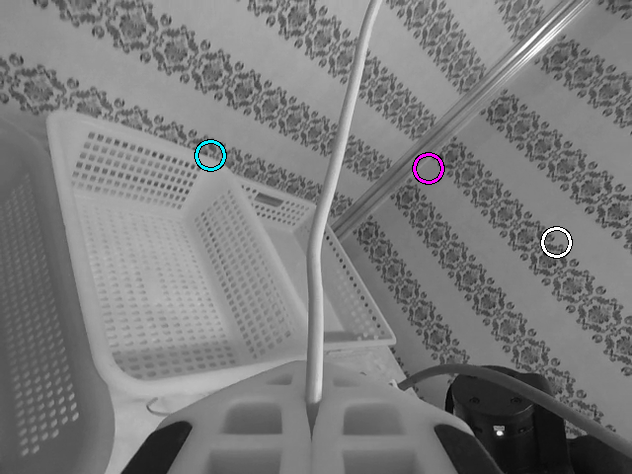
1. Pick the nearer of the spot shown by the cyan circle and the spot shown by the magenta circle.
The spot shown by the cyan circle
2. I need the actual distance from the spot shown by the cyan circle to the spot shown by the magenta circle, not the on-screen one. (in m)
0.500 metres
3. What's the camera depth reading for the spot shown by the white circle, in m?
0.710 metres
